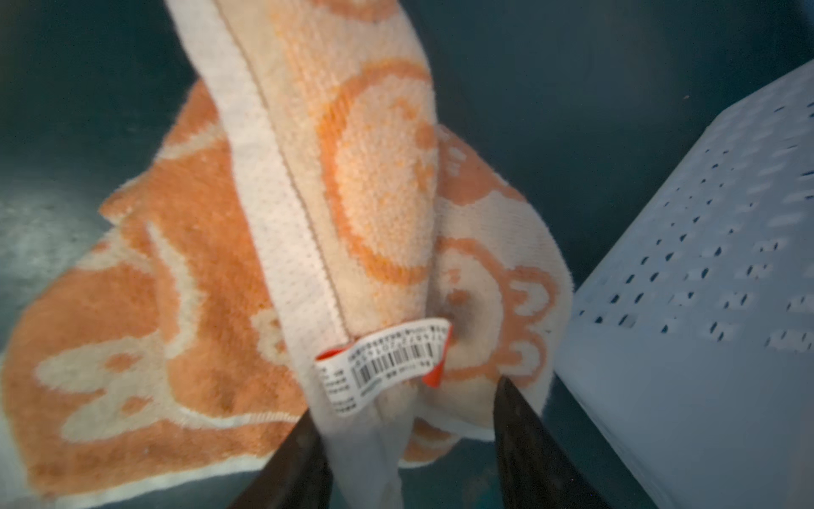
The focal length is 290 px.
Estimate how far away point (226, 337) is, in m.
0.083
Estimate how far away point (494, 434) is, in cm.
9.3
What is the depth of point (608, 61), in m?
0.158
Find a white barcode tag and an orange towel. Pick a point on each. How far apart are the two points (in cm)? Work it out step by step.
White barcode tag: pixel (400, 352), depth ≈ 7.2 cm
Orange towel: pixel (312, 221), depth ≈ 6.4 cm
Difference across the image ≈ 3.6 cm
Depth difference = 7.2 − 6.4 = 0.8 cm
Straight-line distance = √(difference across the image² + depth difference²) = √(3.6² + 0.8²) = 3.7 cm
